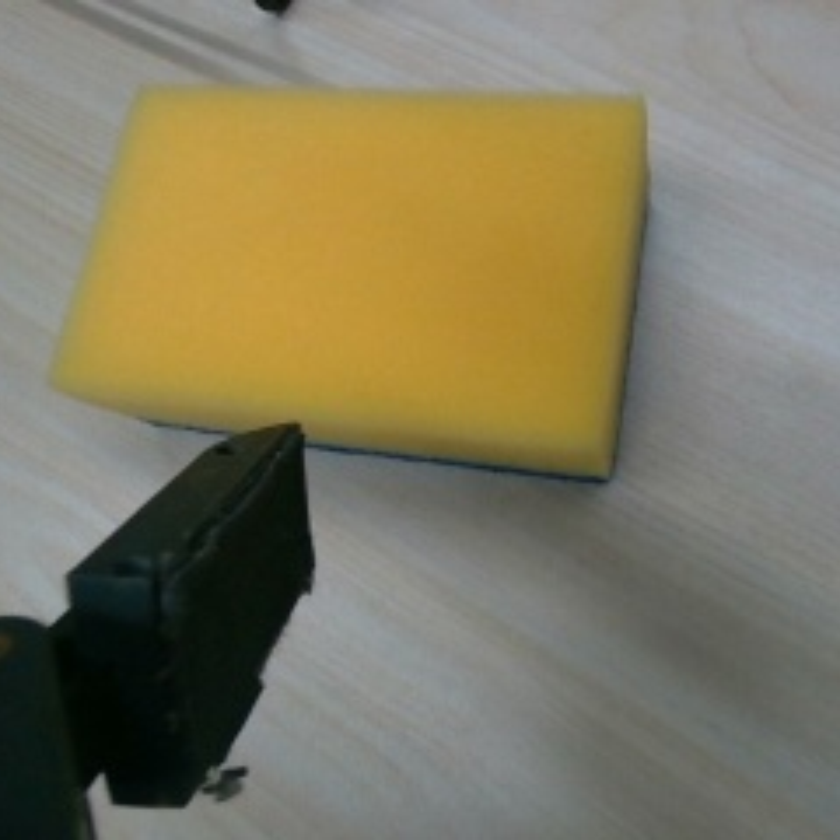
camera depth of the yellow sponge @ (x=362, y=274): 14.2 centimeters
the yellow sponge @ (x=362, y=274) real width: 7.1 centimeters
